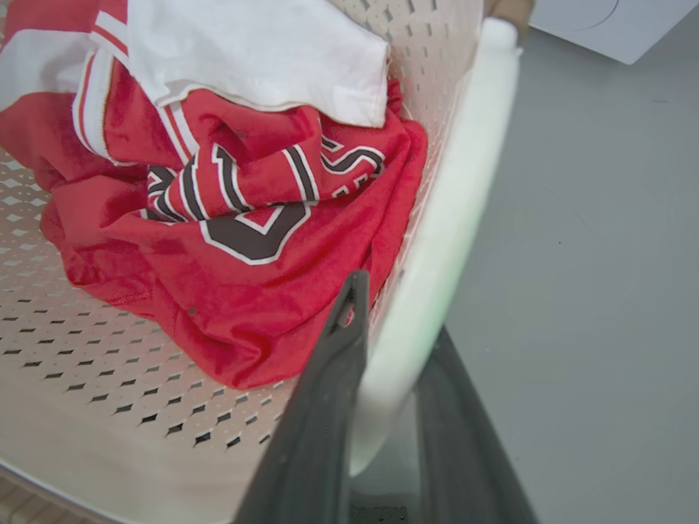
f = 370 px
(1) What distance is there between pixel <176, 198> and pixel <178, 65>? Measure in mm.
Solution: approximately 75 mm
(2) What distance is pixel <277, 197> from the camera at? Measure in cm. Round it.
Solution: approximately 19 cm
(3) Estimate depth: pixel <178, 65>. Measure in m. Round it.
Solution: approximately 0.20 m
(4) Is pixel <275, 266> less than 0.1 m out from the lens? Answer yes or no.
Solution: no
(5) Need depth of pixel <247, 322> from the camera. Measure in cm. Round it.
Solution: approximately 21 cm
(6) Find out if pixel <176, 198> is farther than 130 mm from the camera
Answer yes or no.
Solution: yes
